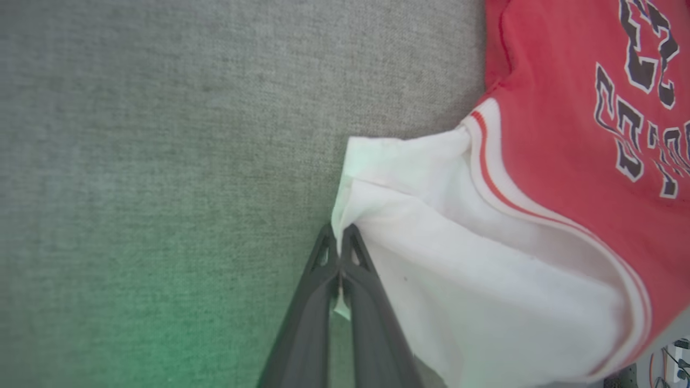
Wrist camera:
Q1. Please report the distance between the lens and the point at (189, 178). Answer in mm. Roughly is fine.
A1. Approximately 78 millimetres.

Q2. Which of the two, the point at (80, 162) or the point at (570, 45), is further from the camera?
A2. Probably the point at (570, 45).

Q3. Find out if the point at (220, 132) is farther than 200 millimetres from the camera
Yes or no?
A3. no

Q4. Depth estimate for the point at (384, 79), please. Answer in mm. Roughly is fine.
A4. Around 96 millimetres.

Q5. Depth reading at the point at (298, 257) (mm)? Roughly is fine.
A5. Around 89 millimetres.

